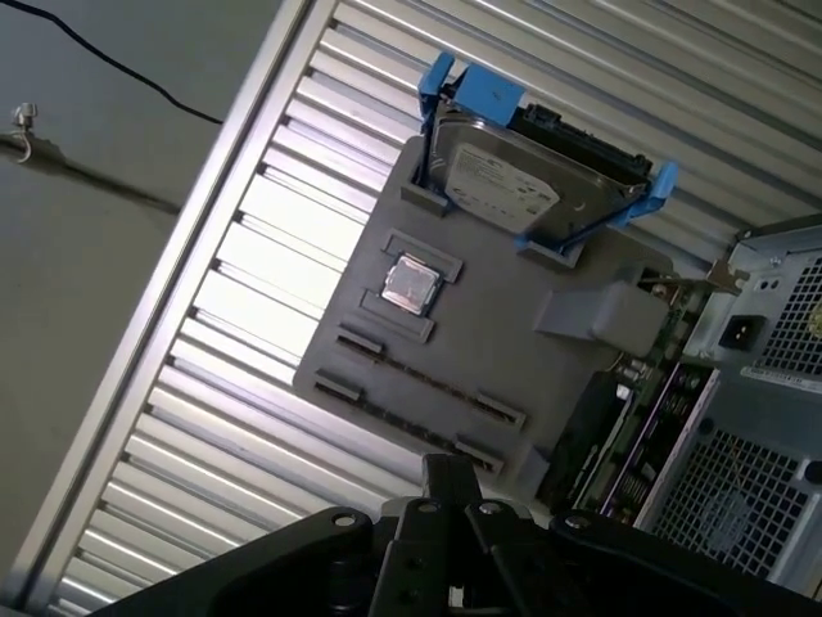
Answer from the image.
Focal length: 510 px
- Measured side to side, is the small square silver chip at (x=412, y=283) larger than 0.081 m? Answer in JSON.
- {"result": false}
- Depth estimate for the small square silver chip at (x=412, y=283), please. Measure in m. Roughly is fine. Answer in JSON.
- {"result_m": 0.35}
